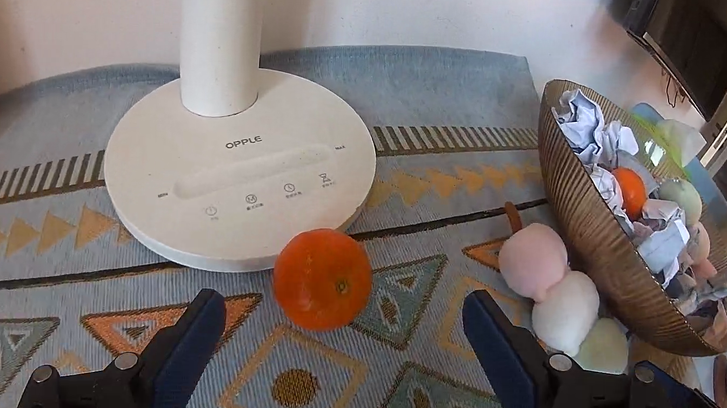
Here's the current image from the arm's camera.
1. The brown ribbed bowl near (614, 264) is fixed in place; which horizontal direction should the orange near (322, 274) be shifted to reach it?
Right.
2. The white desk lamp is the goal: which vertical direction on screen gets the brown ribbed bowl near (614, 264) there?
Up.
3. Is the 8 centimetres finger gap wide enough to fit the orange near (322, 274)? Yes or no?
Yes.
4. In the wrist camera image, does the white desk lamp need to be moved right or left to be at the brown ribbed bowl near (614, 264)?
Right.
5. Using the white desk lamp as the origin, is the orange near (322, 274) up or down along the image's vertical axis?
Down.
